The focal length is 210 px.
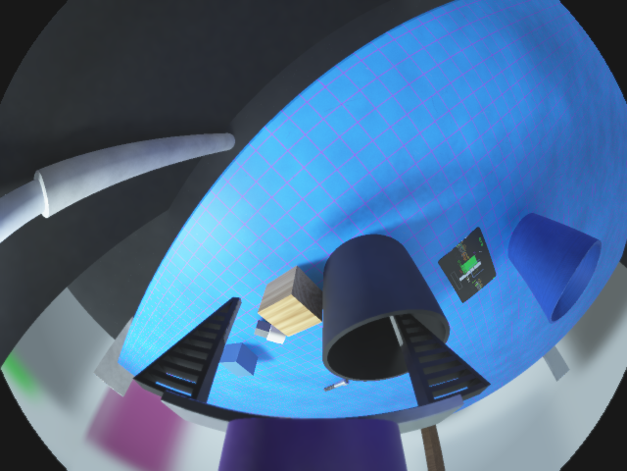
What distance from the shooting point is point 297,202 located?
0.154 meters

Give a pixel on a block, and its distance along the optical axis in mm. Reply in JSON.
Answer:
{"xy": [239, 359], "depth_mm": 219}

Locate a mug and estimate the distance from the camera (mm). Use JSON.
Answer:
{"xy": [367, 295], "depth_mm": 106}

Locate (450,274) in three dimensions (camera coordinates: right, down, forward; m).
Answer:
(0.136, 0.038, 0.177)

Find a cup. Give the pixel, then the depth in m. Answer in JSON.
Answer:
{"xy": [539, 259], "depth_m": 0.110}

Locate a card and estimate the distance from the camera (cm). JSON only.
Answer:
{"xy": [468, 265], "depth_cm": 17.2}

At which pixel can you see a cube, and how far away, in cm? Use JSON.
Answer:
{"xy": [292, 302], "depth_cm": 14.9}

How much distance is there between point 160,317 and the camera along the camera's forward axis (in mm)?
236

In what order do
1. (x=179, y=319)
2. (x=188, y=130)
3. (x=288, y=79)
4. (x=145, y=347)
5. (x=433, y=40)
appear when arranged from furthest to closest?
(x=288, y=79), (x=188, y=130), (x=145, y=347), (x=179, y=319), (x=433, y=40)

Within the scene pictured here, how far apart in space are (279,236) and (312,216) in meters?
0.031

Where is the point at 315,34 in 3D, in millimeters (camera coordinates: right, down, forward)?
(11, -865, 622)

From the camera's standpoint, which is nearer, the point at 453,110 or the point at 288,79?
the point at 453,110

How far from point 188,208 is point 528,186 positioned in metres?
1.396

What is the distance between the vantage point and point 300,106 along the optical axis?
123 mm

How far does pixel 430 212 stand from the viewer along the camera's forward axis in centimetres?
15.2

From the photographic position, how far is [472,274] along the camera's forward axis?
0.177 m

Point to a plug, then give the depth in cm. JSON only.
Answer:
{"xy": [268, 332], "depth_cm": 20.0}

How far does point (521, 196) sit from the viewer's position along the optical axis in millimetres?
136

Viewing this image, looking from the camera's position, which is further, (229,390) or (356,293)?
(229,390)

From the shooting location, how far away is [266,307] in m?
0.154

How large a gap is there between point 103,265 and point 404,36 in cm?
269.1

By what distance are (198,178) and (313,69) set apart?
0.831 meters

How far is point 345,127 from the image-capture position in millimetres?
128
